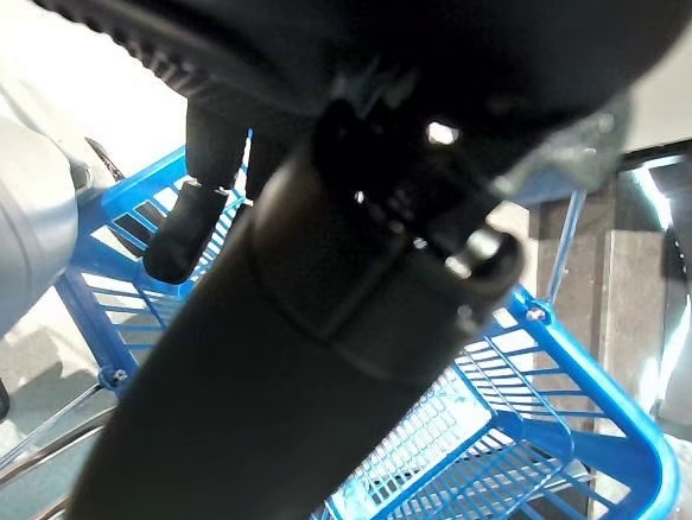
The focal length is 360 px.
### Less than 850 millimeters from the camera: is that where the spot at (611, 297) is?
yes

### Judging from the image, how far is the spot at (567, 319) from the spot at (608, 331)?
69 millimeters

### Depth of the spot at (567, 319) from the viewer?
672 millimeters

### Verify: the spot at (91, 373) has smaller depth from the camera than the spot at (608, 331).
yes

